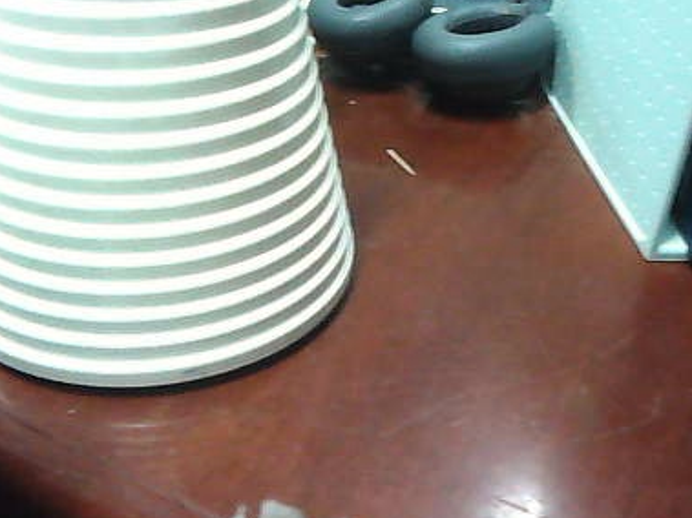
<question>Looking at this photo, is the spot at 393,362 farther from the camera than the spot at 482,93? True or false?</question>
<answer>false</answer>
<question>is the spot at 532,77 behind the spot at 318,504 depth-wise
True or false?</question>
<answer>true</answer>
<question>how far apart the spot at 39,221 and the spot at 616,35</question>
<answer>Best guess: 0.291 m.</answer>
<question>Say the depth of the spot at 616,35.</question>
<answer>Roughly 0.410 m.</answer>
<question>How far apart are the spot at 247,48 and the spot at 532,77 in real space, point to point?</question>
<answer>Close to 0.276 m.</answer>
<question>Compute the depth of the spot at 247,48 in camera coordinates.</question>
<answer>About 0.270 m.</answer>
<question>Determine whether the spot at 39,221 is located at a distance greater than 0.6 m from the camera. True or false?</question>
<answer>false</answer>
